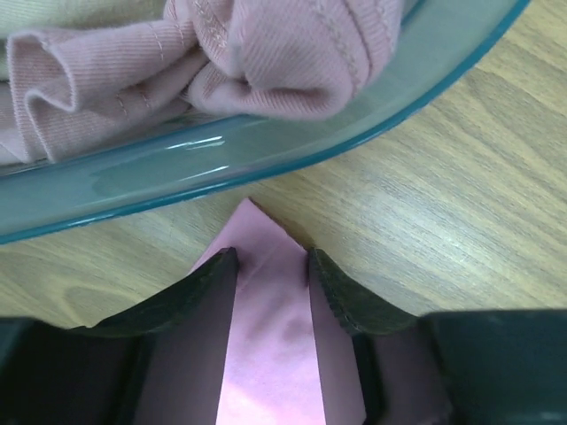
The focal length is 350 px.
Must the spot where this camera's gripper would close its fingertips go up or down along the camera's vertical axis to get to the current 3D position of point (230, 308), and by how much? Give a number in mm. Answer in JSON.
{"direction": "down", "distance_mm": 19}

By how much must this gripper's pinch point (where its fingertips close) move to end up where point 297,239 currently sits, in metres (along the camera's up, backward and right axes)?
(0.007, -0.001, 0.011)

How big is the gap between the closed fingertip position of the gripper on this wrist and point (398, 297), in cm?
6.0

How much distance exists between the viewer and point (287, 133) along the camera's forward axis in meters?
0.065

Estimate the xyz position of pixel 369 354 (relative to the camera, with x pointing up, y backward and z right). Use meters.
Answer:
(-0.019, -0.047, 0.011)

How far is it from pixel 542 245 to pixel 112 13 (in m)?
0.180

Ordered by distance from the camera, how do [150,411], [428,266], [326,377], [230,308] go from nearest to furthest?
[150,411], [326,377], [230,308], [428,266]

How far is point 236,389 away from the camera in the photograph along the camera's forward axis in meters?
0.167

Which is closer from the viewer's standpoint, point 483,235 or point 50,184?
point 50,184

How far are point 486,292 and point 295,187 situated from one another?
0.325ft

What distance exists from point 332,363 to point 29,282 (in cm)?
14.8

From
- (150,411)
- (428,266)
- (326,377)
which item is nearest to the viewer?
(150,411)

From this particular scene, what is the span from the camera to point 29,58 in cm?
7.2

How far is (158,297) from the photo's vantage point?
0.092 metres

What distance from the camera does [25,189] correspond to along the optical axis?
6.9 cm

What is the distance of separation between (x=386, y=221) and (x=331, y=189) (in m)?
0.028

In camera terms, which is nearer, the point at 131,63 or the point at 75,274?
the point at 131,63

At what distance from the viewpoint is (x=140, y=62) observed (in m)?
0.070

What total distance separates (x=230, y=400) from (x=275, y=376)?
0.026m

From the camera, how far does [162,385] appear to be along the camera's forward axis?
62mm

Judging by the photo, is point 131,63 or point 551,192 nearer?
point 131,63

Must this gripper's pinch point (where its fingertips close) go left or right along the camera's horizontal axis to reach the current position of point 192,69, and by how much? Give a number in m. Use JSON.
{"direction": "left", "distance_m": 0.017}

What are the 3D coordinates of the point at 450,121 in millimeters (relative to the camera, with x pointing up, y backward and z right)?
(39, -140, 67)

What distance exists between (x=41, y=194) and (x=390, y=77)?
0.234 feet

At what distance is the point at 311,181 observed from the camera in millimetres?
145

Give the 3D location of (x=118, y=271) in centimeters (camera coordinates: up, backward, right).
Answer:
(-2.4, -15.4, -7.5)

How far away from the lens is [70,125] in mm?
77
